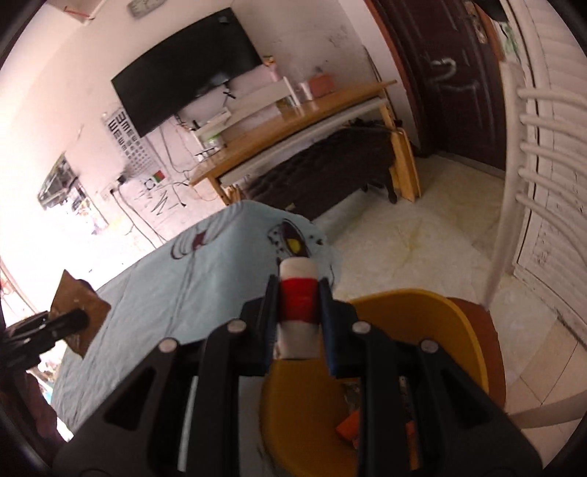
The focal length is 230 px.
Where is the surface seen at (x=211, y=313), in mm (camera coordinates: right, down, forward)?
(-74, 70, 176)

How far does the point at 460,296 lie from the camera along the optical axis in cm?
72.7

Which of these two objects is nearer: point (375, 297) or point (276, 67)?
point (375, 297)

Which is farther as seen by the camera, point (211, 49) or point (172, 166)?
point (172, 166)

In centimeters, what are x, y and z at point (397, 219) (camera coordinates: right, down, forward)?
(59.6, -7.1, 124.5)

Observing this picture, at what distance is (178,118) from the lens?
49.19 inches

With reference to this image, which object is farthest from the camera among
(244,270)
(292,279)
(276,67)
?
(276,67)

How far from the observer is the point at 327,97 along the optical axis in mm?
1244

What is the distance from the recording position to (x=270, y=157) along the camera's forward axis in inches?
36.80

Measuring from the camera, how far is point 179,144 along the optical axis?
133.6 cm

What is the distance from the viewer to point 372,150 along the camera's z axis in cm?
109.9

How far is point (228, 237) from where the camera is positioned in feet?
0.886

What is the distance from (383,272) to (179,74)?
67.45 inches

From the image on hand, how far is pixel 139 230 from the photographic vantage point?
1484mm

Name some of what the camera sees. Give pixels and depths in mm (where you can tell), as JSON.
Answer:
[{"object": "red band", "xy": [298, 308]}, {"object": "yellow bin", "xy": [422, 312], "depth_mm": 228}, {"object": "wrapper", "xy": [97, 308]}]

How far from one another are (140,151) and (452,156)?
91.89 inches

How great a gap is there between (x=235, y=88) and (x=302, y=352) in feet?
5.399

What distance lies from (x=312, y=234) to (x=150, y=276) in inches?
11.89
